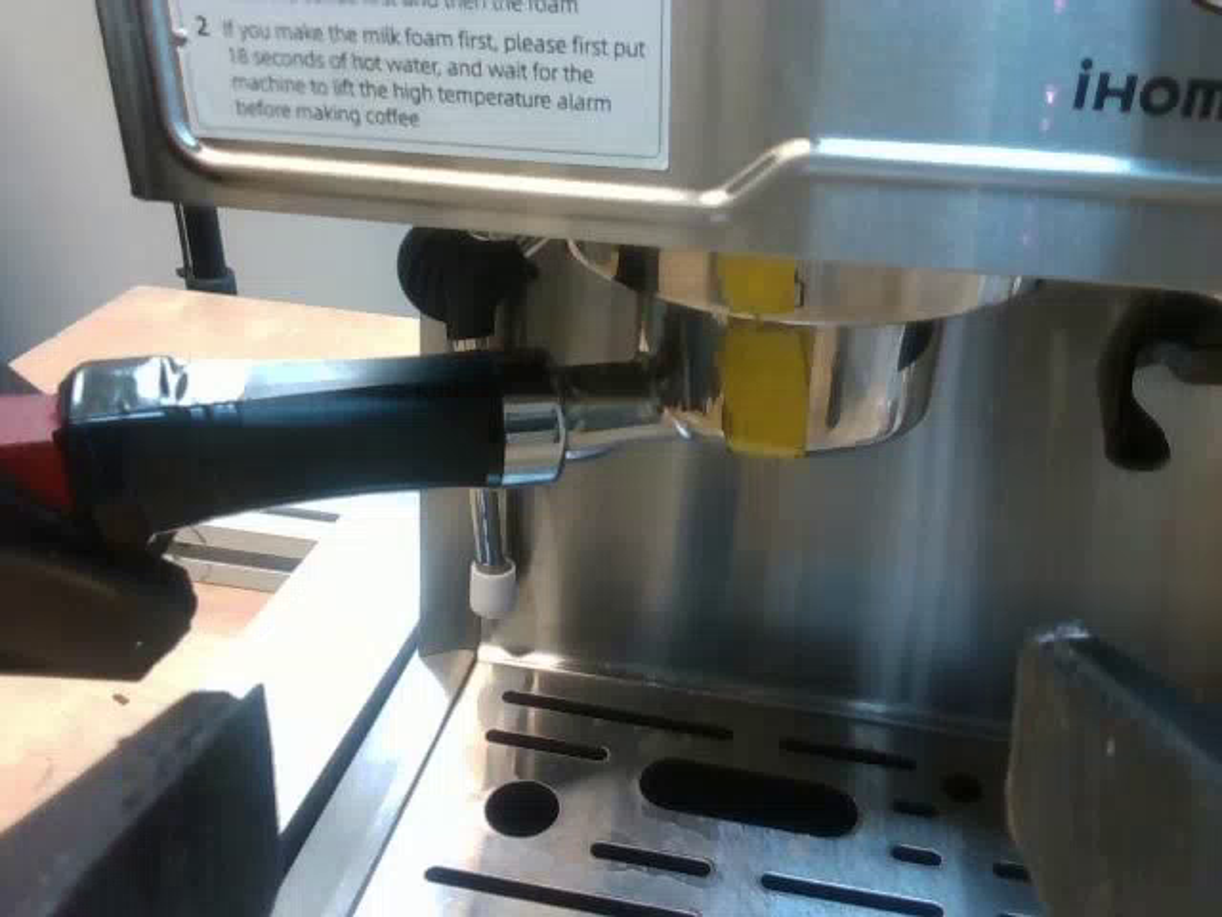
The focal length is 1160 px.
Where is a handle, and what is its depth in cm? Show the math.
Pixel: (306, 449)
Edge pixels: (66, 453), (505, 442)
Span in pixels = √((505 - 66)² + (453 - 442)²) = 439 px
Physical span ≈ 7.4 cm
Depth = focal length · physical span / span in pixels = 1160 · 7.4 / 439 = 19.6 cm
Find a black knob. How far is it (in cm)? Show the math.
Pixel: (459, 277)
Edge pixels: (407, 235), (501, 304)
Span in pixels = √((501 - 407)² + (304 - 235)²) = 117 px
Physical span ≈ 2.8 cm
Depth = focal length · physical span / span in pixels = 1160 · 2.8 / 117 = 27.8 cm
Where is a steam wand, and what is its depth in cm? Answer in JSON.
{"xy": [487, 545], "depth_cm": 32.5}
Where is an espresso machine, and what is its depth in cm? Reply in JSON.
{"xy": [917, 554], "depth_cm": 31.0}
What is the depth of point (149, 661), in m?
0.21
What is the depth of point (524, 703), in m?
0.33
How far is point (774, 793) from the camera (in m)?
0.31
